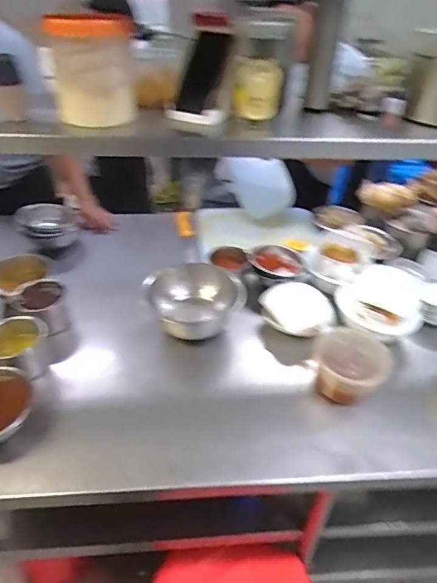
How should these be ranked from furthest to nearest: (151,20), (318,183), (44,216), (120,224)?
(151,20) > (318,183) > (120,224) > (44,216)

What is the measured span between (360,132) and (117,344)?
2.564ft

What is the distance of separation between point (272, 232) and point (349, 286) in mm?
463

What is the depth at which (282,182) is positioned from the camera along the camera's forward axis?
1.535 meters

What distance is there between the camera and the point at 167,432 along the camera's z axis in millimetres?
875

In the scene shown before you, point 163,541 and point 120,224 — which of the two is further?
point 120,224

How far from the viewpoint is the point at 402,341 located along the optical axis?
0.995m

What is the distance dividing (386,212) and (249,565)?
1110 millimetres

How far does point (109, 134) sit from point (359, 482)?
2.587ft

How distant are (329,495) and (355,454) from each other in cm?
9.7

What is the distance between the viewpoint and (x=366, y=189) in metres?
1.434

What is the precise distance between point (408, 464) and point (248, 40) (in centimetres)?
87.6

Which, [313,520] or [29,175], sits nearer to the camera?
[313,520]

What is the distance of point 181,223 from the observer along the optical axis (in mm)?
1451

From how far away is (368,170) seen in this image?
2.485 meters

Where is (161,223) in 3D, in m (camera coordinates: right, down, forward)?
(-0.204, -0.245, 1.512)

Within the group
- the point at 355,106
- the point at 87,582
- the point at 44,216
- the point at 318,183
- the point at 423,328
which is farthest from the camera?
the point at 318,183

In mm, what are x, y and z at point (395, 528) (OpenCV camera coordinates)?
(416, 556, 989)

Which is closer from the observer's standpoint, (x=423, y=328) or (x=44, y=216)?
(x=423, y=328)

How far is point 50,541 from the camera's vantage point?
3.038 ft

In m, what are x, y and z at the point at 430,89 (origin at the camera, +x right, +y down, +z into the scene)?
(0.408, -0.389, 0.815)

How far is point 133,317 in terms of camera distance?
109.2 cm

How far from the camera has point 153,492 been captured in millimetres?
738
